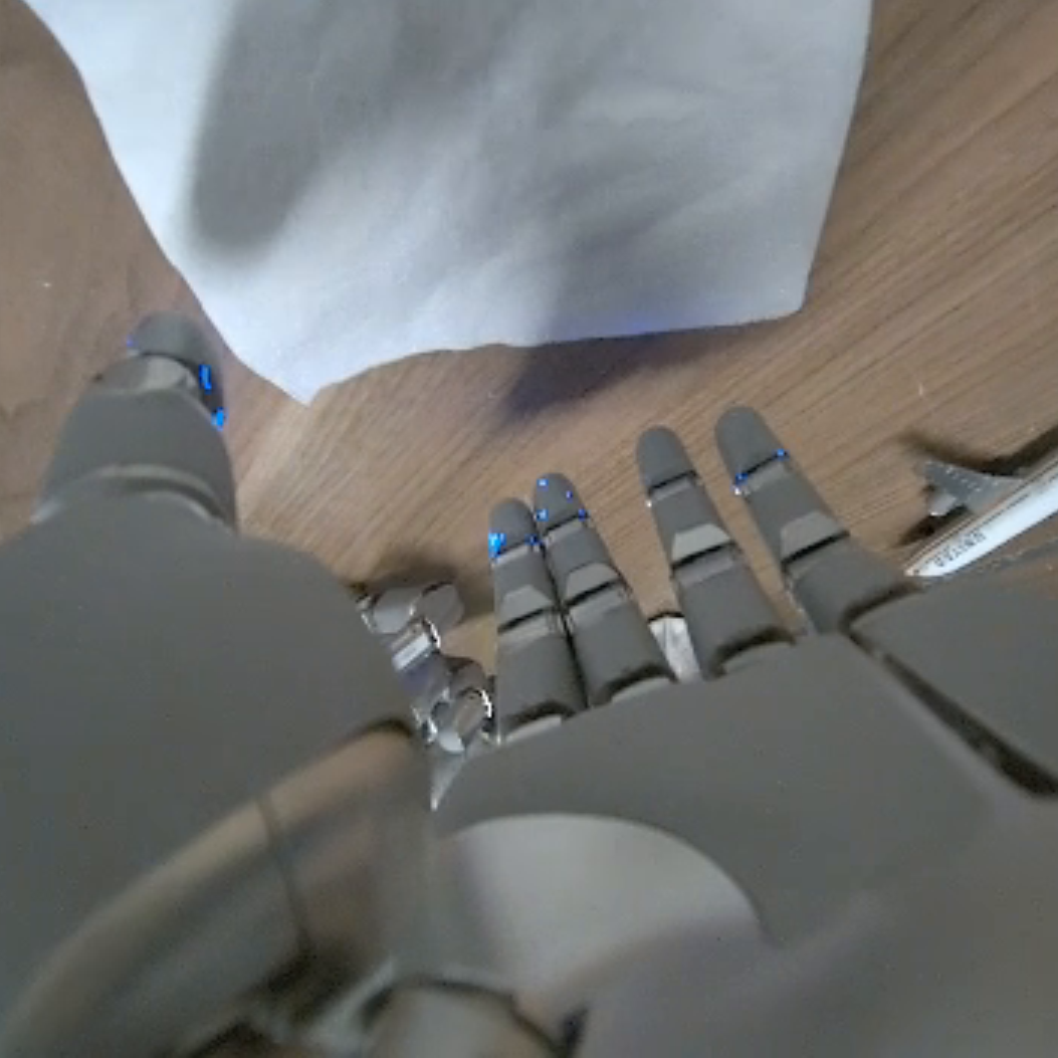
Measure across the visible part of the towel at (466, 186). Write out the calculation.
True size ≈ 15.4 cm
Edge pixels: (128, 186), (833, 186)
Size in the image = 833 − 128 = 705 px
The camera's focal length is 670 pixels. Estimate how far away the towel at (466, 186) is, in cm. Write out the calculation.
Distance = focal length × true size ÷ size in the image = 670 × 15.4 ÷ 705 = 14.6 cm
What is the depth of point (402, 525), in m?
0.304
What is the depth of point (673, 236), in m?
0.165
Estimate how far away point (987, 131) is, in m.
0.146
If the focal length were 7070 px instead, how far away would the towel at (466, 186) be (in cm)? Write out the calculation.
Distance = focal length × true size ÷ size in the image = 7070 × 15.4 ÷ 705 = 154.4 cm
